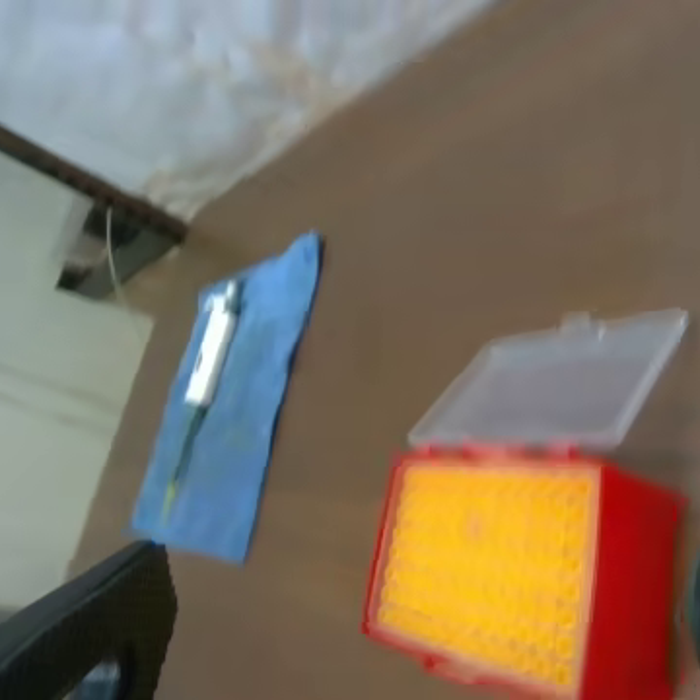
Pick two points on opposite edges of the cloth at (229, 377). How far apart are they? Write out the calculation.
True span ≈ 30.8 cm
Edge pixels: (186, 548), (259, 264)
Span in the image = √((259 - 186)² + (548 - 264)²) = 293 px
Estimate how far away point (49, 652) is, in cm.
6.8
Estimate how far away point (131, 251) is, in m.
1.28
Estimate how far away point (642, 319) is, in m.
0.31
